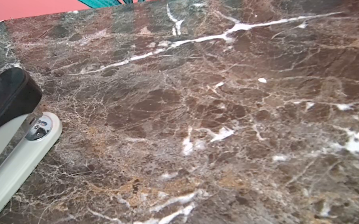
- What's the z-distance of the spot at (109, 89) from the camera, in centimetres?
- 26.0 centimeters
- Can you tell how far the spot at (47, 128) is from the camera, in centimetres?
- 21.1 centimeters
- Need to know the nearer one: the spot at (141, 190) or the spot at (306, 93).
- The spot at (141, 190)
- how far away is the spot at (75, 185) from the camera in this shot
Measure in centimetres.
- 18.5 centimeters
